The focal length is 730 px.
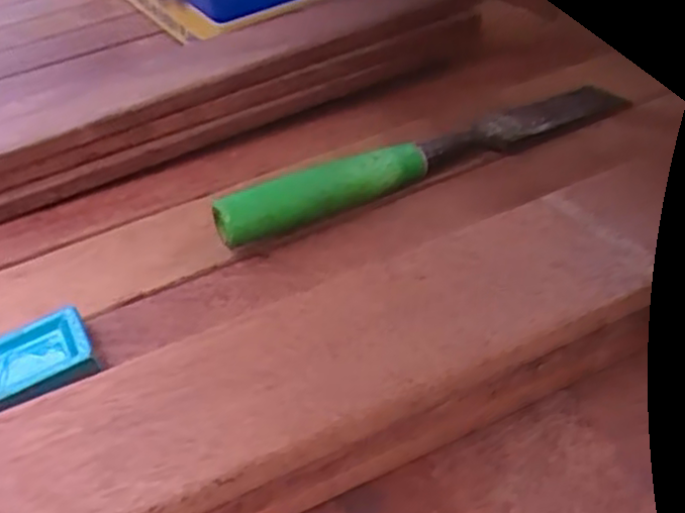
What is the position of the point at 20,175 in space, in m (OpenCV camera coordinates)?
(-0.177, -0.045, 0.402)

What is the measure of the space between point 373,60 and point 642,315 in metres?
0.26

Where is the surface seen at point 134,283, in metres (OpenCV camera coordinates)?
(-0.097, 0.013, 0.344)

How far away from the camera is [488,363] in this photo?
233mm

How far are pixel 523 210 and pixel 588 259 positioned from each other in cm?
4.0

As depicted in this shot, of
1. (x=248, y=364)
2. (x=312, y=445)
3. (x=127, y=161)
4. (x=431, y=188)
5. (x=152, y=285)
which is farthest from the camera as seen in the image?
(x=127, y=161)

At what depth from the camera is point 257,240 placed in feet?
1.14

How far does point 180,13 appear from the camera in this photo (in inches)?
21.84

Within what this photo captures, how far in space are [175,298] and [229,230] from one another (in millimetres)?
39

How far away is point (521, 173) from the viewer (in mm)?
396

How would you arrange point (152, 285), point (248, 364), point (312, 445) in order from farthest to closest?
point (152, 285), point (248, 364), point (312, 445)

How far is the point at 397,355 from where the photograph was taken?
0.783 feet

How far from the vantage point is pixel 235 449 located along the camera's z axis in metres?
0.21

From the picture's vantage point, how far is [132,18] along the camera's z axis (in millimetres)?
678

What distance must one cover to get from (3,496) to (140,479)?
0.133 feet

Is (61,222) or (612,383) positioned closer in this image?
(612,383)

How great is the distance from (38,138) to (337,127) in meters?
0.17

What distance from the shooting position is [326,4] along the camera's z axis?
0.51 meters

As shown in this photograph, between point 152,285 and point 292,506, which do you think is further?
point 152,285

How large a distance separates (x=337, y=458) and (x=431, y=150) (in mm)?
202

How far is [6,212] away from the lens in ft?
1.31

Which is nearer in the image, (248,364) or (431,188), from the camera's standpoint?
(248,364)

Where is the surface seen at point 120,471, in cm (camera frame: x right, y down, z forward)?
(-6.5, 6.3, 21.6)
